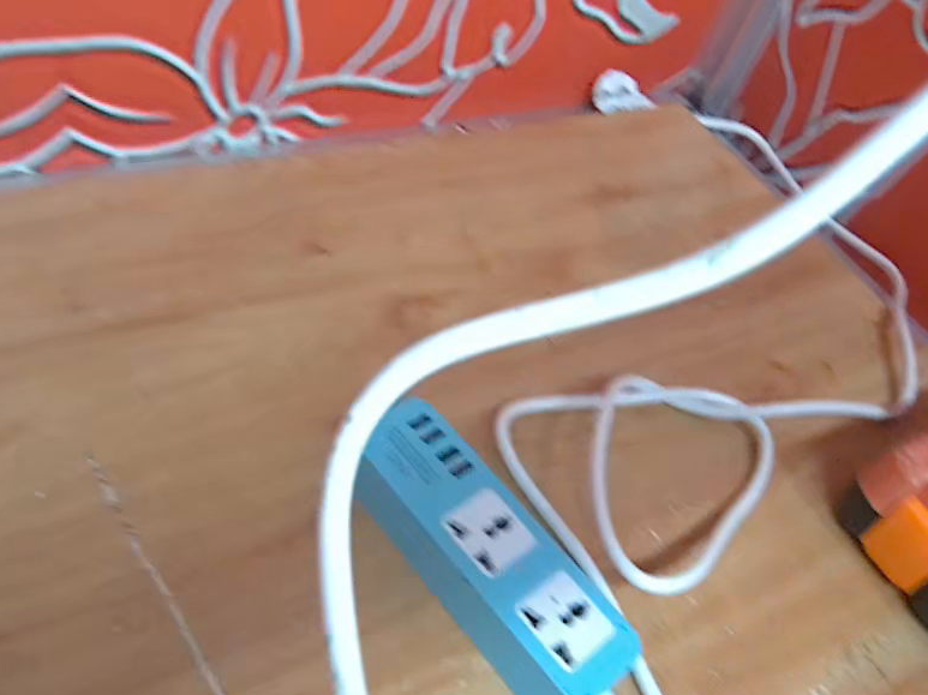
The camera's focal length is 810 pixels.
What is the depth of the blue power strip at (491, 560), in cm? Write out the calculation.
Actual span ≈ 5.7 cm
Opposite edges: (443, 603), (536, 520)
Span in pixels = √((536 - 443)² + (603 - 520)²) = 125 px
Depth = focal length · actual span / span in pixels = 810 · 5.7 / 125 = 36.9 cm
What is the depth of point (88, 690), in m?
0.326
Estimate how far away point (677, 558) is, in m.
0.425
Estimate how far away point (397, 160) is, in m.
0.587
